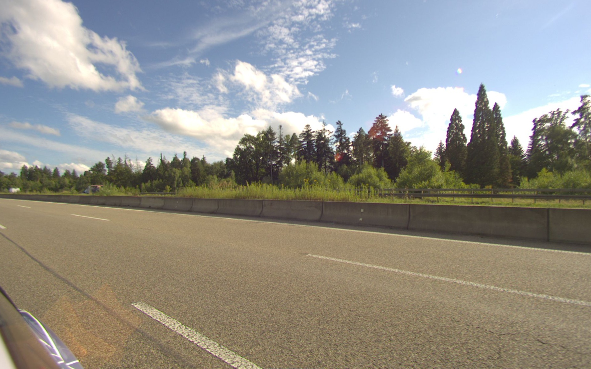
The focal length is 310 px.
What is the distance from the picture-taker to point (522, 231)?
8.00 m

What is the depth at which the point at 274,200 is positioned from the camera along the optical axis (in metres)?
14.9

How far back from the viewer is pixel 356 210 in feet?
37.5

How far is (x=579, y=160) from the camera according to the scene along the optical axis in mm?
75375

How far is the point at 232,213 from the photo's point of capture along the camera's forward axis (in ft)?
51.9

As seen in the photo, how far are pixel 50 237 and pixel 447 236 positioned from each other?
12.0m

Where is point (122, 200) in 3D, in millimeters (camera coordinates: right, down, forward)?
(-14106, 1346, 25751)

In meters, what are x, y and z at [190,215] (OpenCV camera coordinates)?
(-5.50, 1.70, 16.80)

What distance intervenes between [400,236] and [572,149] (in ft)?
307

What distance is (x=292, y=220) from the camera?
517 inches

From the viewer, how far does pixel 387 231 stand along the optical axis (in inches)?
393

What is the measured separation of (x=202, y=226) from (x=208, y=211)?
5.72 m

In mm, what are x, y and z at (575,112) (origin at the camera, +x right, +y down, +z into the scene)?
(68813, -16783, 74222)

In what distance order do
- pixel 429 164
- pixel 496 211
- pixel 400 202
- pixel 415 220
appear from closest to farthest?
pixel 496 211
pixel 415 220
pixel 400 202
pixel 429 164

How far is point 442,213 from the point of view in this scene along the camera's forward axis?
9385mm

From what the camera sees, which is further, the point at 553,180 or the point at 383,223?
the point at 553,180

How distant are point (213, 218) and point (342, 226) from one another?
6.83 m

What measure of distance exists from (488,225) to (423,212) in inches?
70.8

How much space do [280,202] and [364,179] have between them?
36.9 m

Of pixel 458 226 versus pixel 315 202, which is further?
pixel 315 202

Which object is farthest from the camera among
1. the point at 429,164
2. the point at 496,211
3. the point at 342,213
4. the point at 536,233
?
the point at 429,164

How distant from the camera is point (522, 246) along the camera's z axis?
277 inches

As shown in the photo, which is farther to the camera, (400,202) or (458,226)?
(400,202)
